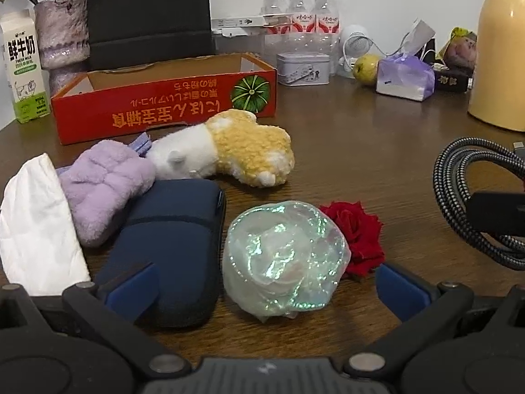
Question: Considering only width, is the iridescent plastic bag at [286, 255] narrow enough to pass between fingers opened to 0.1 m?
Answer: yes

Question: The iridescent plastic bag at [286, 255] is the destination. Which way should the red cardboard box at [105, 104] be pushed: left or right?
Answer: right

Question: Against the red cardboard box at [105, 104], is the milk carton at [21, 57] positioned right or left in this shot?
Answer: left

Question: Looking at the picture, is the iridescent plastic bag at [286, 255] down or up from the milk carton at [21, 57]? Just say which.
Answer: down

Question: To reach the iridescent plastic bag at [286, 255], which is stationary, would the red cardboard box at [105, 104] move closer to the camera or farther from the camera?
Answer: closer

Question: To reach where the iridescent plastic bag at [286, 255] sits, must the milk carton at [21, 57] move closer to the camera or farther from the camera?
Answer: closer

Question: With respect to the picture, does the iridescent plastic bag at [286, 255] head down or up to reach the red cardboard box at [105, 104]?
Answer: up

